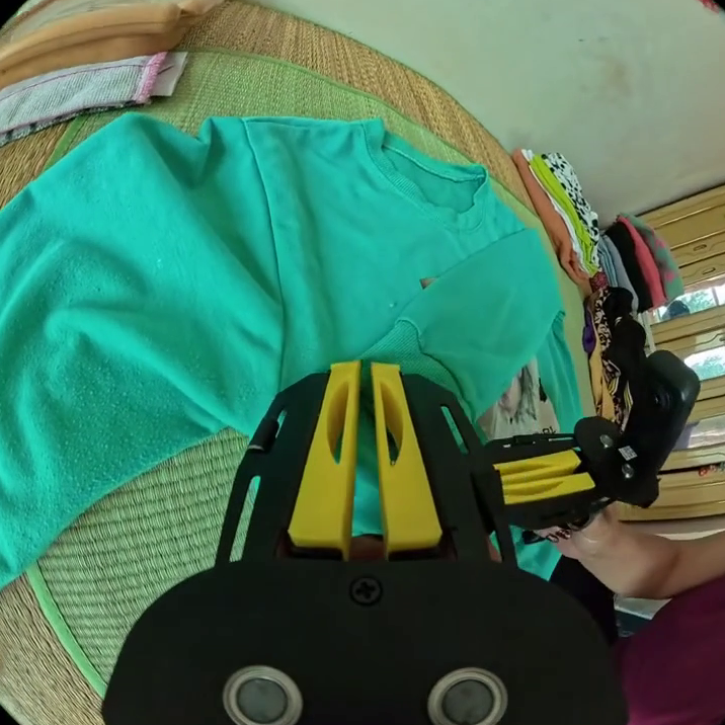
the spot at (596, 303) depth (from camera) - 73.7 centimeters
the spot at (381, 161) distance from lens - 27.7 centimeters
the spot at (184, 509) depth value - 12.4 centimeters
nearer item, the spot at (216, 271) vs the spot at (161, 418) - The spot at (161, 418)
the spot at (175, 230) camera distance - 13.6 centimeters
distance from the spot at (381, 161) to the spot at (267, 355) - 26.7 centimeters
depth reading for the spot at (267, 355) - 15.0 centimeters
